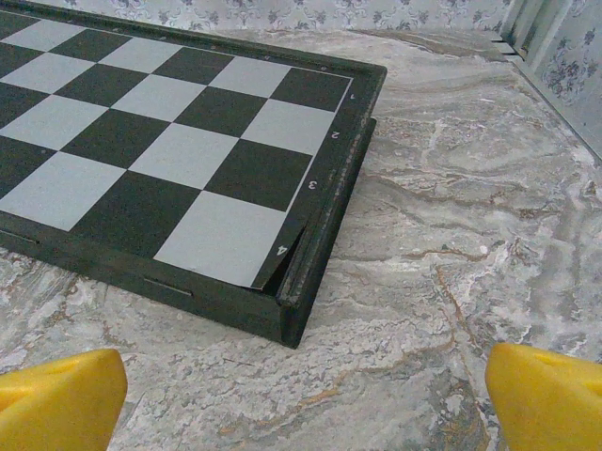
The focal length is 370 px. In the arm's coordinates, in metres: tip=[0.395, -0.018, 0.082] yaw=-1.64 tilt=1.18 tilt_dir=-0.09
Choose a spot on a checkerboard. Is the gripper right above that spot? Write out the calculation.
Checkerboard: at (169, 141)
Going straight down, the gripper lands at: (302, 429)
Error right in the image ≈ -0.066 m
Error up in the image ≈ 0.122 m
Image right, in the arm's axes = (cos(yaw), sin(yaw)) = (cos(-1.64), sin(-1.64)) = (-0.069, -0.998)
Image up, in the arm's axes = (-sin(yaw), cos(yaw)) = (0.998, -0.069)
Move = error right × image right + error up × image up = -0.066 × (-0.069, -0.998) + 0.122 × (0.998, -0.069) = (0.126, 0.057) m
Target = tip + move = (0.395, -0.018) + (0.126, 0.057) = (0.521, 0.039) m
Length of the move = √(0.126² + 0.057²) = 0.138 m
Lined up (within 0.02 m)? 0.138 ≥ 0.02, so no
